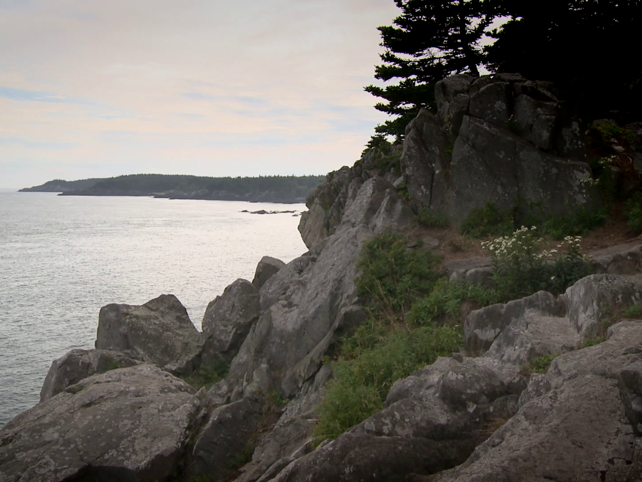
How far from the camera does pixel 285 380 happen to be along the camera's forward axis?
14.2 meters

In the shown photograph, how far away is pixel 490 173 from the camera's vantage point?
1666 centimetres

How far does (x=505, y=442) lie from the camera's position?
592 cm

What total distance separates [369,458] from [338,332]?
7001 mm

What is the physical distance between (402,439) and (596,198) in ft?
39.3

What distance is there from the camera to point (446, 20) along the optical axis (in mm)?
26317

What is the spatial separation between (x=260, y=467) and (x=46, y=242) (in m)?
78.9

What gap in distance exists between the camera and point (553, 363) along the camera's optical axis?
23.4ft

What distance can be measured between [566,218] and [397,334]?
716cm

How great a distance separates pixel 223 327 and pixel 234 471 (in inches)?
318

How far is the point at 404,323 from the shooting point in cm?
1254

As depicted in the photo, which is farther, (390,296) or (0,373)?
(0,373)

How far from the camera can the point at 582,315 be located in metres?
8.76

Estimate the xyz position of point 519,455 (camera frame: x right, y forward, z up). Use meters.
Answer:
(2.05, 5.42, -2.21)

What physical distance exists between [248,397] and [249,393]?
1522 mm

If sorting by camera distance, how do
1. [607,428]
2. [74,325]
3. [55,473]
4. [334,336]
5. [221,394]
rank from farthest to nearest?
[74,325] > [221,394] > [334,336] > [55,473] > [607,428]

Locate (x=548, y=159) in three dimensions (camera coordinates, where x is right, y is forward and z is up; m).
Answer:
(6.97, 16.20, 2.52)

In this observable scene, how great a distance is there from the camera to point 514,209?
16.1 m

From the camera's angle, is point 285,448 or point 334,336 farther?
point 334,336

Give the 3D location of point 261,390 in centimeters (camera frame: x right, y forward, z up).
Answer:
(-167, 1427, -418)

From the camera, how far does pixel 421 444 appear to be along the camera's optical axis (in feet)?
21.4

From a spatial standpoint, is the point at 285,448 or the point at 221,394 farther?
the point at 221,394

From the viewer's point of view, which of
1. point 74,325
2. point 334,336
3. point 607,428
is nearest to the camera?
point 607,428
